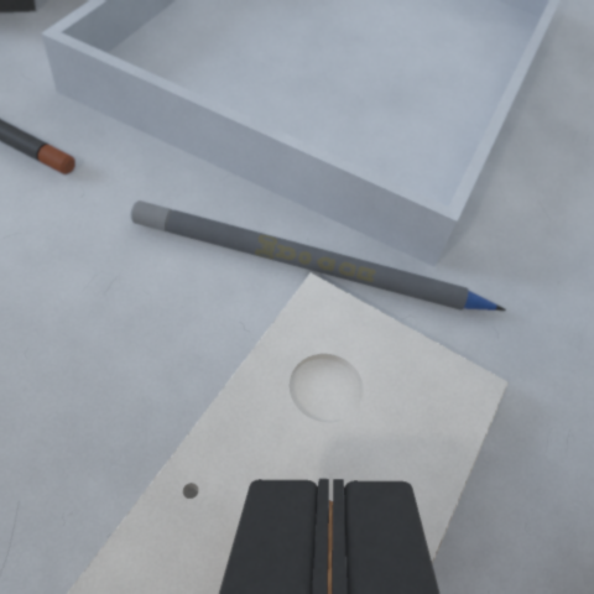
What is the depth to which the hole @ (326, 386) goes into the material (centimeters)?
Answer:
0.3
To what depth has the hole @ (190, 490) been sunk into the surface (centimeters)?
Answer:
0.5
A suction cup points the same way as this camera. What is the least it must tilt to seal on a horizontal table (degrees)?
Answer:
34
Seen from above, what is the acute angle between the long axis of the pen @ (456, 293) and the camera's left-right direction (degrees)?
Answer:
14
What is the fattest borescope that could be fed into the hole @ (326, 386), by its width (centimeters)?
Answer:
2.2
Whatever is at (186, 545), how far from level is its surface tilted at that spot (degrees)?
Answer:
0
